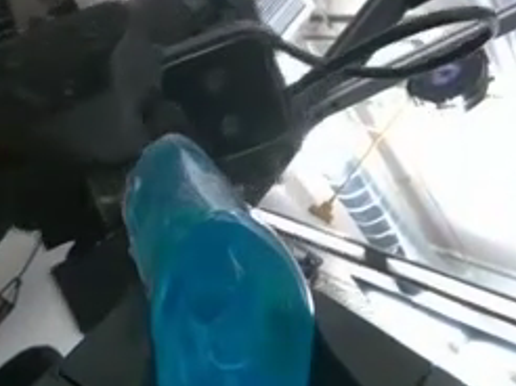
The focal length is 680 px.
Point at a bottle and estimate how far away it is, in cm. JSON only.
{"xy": [231, 305], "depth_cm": 8.6}
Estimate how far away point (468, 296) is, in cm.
275.8
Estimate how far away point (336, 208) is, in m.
3.552
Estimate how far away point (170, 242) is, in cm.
8.9
